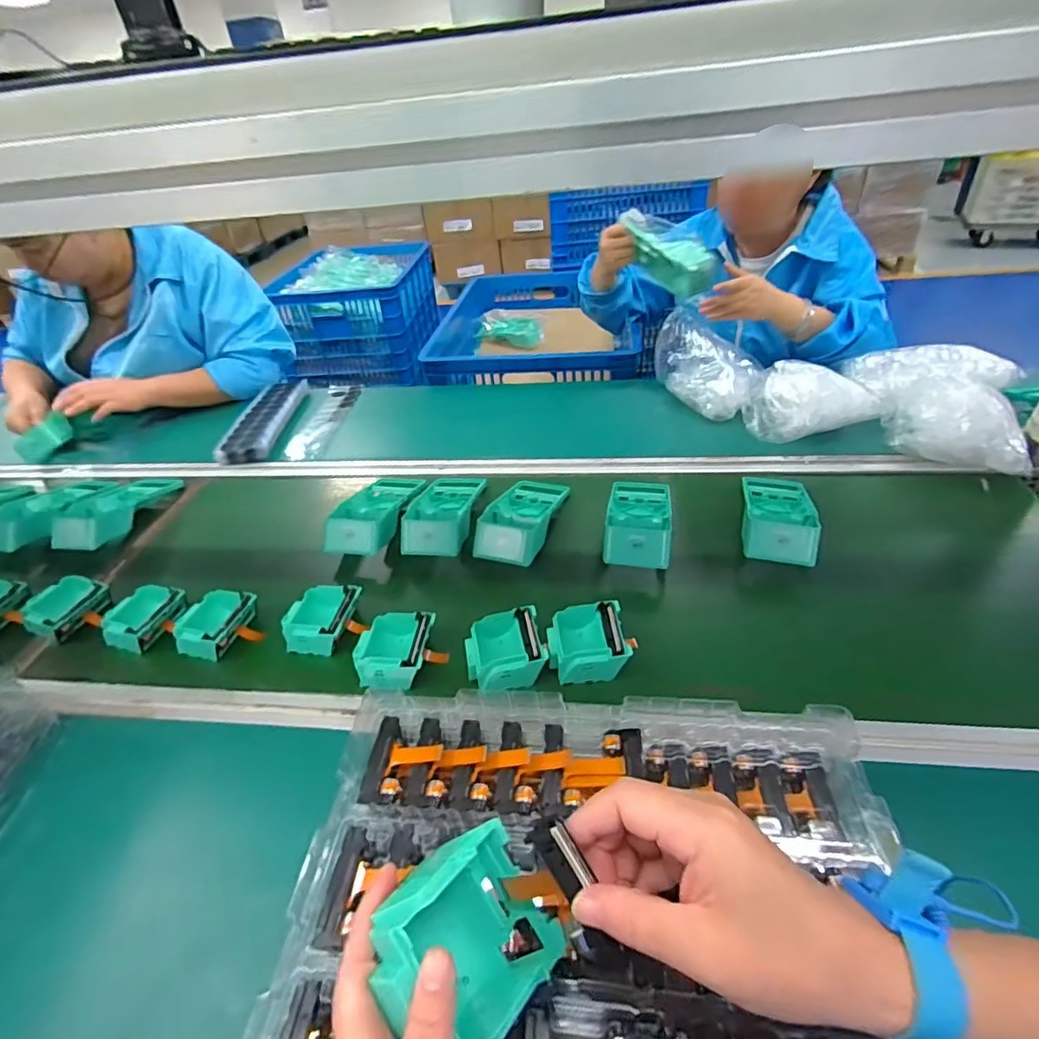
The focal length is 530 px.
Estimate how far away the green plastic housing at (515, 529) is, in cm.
73.5
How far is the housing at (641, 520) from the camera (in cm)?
71.4
